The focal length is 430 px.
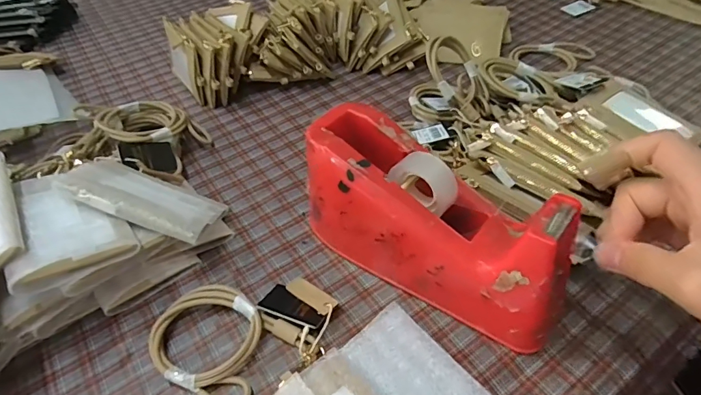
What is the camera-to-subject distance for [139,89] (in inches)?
22.19

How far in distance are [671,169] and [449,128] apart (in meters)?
0.22

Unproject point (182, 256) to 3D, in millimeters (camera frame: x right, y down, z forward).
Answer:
(-138, 48, 354)

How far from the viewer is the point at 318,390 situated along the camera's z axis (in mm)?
268

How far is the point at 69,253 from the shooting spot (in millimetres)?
292

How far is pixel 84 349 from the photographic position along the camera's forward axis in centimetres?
31.5

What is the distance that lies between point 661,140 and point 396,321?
0.19 metres

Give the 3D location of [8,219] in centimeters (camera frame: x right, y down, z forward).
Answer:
(-23.6, 1.6, 29.9)

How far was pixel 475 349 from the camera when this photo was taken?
29.8 cm

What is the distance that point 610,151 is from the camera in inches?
9.87

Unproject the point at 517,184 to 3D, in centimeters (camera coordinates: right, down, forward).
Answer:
(13.3, -1.1, 34.3)

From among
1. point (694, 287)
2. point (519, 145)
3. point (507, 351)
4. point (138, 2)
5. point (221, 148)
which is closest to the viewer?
point (694, 287)

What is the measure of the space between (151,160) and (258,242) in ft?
0.46

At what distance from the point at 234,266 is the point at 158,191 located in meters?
0.09

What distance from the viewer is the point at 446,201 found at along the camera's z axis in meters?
0.29

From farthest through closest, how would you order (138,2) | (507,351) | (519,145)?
(138,2)
(519,145)
(507,351)

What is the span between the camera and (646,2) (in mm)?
623

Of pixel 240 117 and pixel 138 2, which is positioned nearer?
pixel 240 117

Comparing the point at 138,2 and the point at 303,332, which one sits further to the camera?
the point at 138,2

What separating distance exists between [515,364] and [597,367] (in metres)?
0.05

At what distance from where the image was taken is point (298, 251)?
369mm

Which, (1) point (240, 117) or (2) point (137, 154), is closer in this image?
(2) point (137, 154)

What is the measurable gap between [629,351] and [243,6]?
0.53 meters
